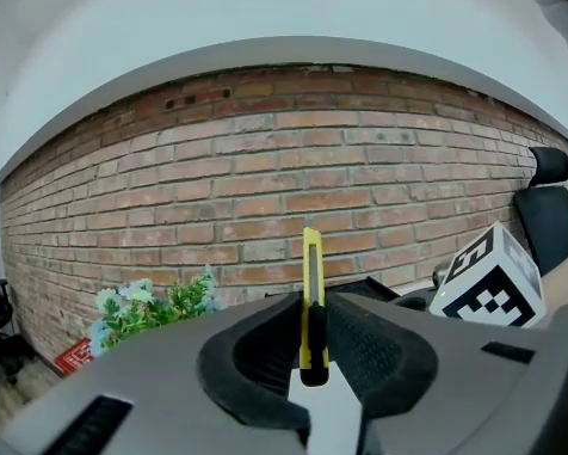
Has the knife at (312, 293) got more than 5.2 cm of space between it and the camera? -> Yes
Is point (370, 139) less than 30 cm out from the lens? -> No
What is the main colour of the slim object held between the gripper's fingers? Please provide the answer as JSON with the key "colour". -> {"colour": "yellow"}
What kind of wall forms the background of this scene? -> The background is formed by a brick wall.
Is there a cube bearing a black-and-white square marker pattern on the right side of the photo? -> Yes, there is.
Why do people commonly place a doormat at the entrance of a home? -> People place a doormat at the entrance so that dirt and moisture can be wiped from shoes before going inside.
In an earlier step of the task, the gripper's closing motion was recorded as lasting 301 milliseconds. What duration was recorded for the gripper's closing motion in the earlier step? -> The recorded duration of the closing motion was 301 milliseconds.
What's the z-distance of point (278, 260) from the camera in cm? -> 47.7 cm
